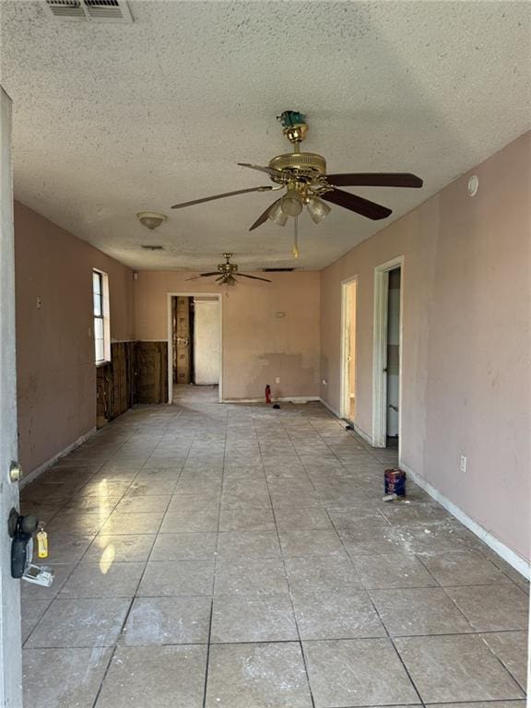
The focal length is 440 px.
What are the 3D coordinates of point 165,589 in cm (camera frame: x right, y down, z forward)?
(-52, 121, 227)

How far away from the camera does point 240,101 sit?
204cm

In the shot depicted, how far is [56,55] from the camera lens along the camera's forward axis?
5.60 feet

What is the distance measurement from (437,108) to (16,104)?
6.54 ft

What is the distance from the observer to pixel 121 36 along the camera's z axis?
62.3 inches

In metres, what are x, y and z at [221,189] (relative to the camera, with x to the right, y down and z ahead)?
(-0.33, -1.24, 3.32)

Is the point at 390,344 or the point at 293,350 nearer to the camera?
the point at 390,344

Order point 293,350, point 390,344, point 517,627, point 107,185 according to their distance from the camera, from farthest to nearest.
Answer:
point 293,350 → point 390,344 → point 107,185 → point 517,627

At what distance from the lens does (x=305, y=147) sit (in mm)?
2586

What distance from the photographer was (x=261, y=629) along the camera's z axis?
6.43 ft

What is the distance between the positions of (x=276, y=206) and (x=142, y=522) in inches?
89.2

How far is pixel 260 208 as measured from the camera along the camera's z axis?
380 centimetres

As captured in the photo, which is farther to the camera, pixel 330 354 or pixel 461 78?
pixel 330 354

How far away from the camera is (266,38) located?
1588mm

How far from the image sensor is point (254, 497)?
3.50 meters

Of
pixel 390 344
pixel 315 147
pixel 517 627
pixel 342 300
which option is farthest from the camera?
pixel 342 300

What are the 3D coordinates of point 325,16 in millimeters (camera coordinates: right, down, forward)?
(203, -1138, 1482)

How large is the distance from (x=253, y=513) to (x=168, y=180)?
2461mm

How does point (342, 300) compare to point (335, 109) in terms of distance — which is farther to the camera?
point (342, 300)

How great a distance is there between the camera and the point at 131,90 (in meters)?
1.94

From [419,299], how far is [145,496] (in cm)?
281

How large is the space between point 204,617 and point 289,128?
7.84ft

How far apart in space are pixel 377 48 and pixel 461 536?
273 cm
